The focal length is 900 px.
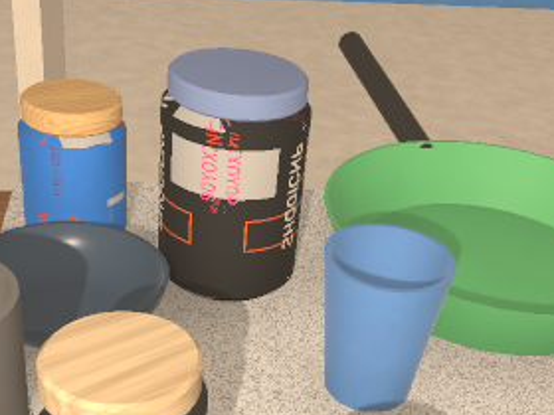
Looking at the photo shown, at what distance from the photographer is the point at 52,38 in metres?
1.895

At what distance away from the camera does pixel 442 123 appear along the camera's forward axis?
2831mm

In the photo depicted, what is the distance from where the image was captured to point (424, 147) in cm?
69.5

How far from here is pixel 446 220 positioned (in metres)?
0.674

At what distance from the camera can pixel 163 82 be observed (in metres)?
2.905

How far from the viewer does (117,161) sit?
57.5 centimetres

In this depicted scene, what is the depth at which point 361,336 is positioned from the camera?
0.450 meters

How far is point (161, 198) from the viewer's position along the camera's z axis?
21.81 inches

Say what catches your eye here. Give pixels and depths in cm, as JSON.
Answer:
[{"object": "pan", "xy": [507, 232], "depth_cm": 66.7}]
